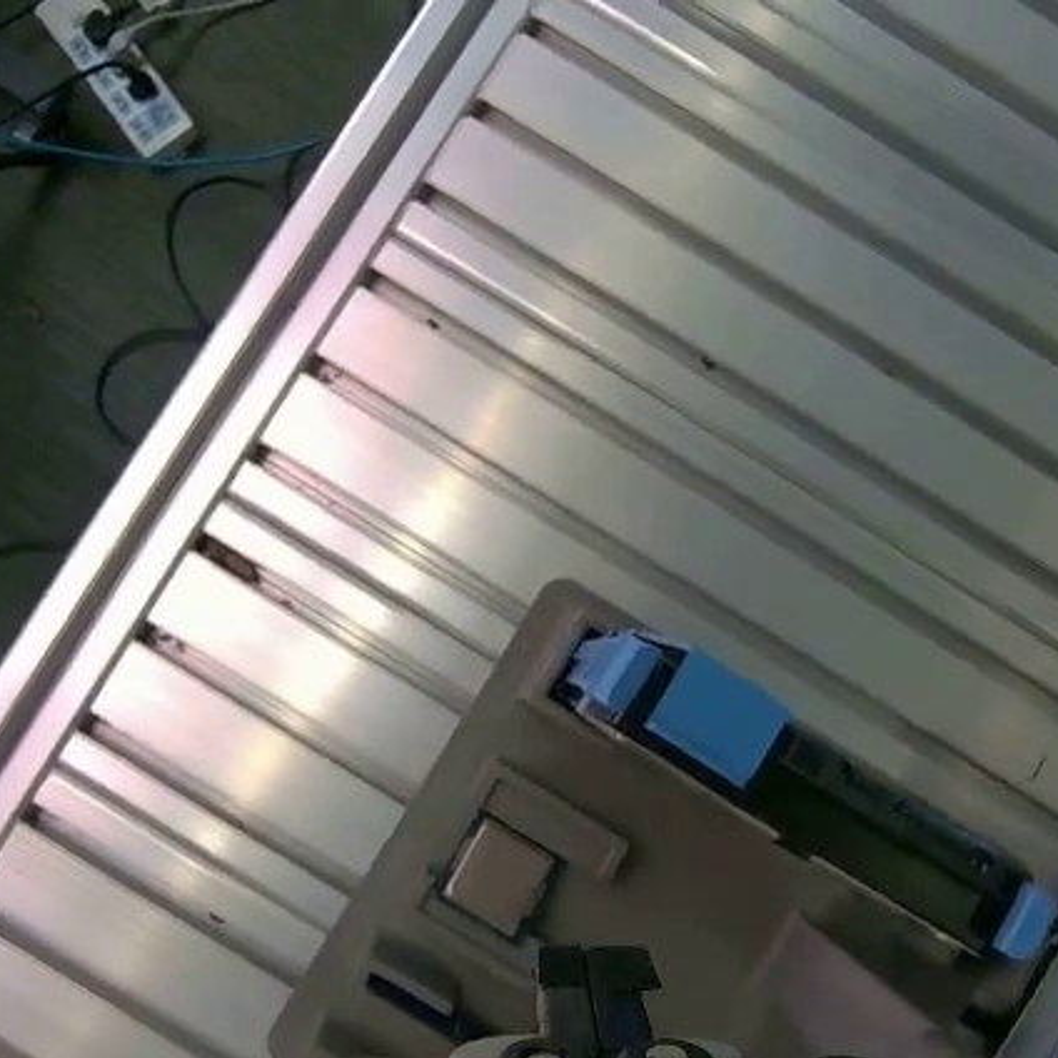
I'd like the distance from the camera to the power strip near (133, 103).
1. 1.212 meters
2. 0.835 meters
1
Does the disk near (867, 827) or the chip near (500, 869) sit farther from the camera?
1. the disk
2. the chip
2
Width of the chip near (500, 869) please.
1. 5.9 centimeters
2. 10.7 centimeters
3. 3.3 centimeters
3
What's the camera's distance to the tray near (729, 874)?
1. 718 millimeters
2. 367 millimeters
2
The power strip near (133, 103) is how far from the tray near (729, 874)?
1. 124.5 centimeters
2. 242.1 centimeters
1
